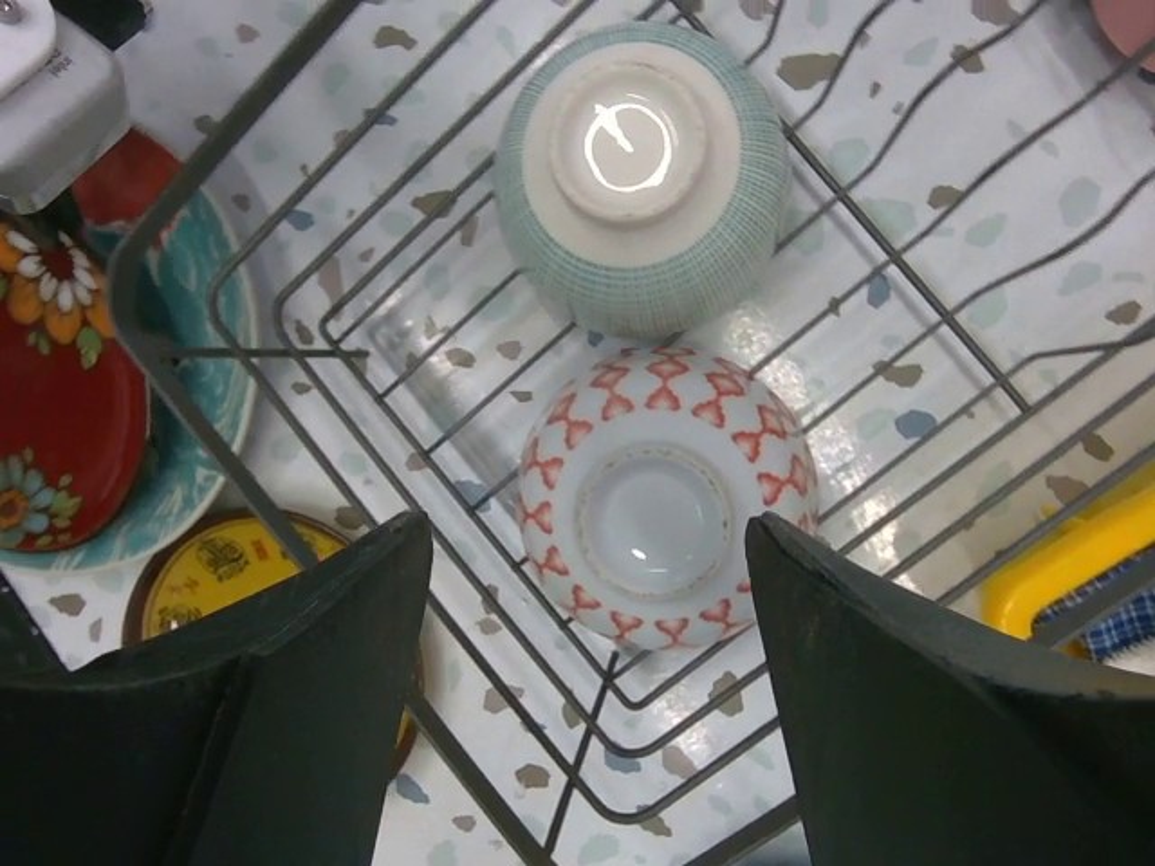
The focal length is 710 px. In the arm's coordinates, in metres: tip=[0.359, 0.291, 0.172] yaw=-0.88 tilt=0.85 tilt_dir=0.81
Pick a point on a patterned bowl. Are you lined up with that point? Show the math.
Patterned bowl: at (666, 497)
Spot straight below the gripper: (621, 491)
Error right in the picture ~ 0.014 m
Error up in the picture ~ -0.001 m
Picture right, in the arm's axes = (cos(yaw), sin(yaw)) = (cos(-0.88), sin(-0.88)) = (0.637, -0.771)
Picture up, in the arm's axes = (-sin(yaw), cos(yaw)) = (0.771, 0.637)
Move = error right * picture right + error up * picture up = 0.014 * (0.637, -0.771) + (-0.001) * (0.771, 0.637) = (0.008, -0.011) m
Goal = tip + move = (0.359, 0.291) + (0.008, -0.011) = (0.367, 0.280) m
Length of the move = sqrt(0.008**2 + (-0.011)**2) = 0.014 m
Lined up (within 0.02 m)? 0.014 < 0.02, so yes
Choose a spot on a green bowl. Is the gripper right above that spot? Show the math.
Green bowl: at (641, 172)
Spot straight below the gripper: (621, 491)
Error right in the picture ~ 0.007 m
Error up in the picture ~ 0.098 m
Picture right, in the arm's axes = (cos(yaw), sin(yaw)) = (cos(-0.88), sin(-0.88)) = (0.637, -0.771)
Picture up, in the arm's axes = (-sin(yaw), cos(yaw)) = (0.771, 0.637)
Move = error right * picture right + error up * picture up = 0.007 * (0.637, -0.771) + 0.098 * (0.771, 0.637) = (0.080, 0.057) m
Goal = tip + move = (0.359, 0.291) + (0.080, 0.057) = (0.439, 0.348) m
Length of the move = sqrt(0.080**2 + 0.057**2) = 0.098 m
Lined up (within 0.02 m)? 0.098 >= 0.02, so no
